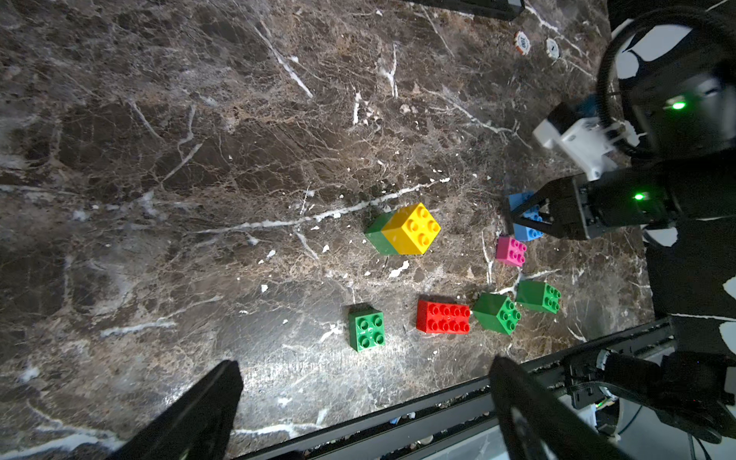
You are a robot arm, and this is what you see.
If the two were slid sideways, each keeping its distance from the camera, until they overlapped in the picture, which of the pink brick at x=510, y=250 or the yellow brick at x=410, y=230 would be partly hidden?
The pink brick
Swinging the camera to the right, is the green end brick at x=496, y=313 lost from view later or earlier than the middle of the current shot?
Later
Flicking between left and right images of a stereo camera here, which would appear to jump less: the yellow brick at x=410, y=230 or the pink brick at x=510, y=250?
The pink brick
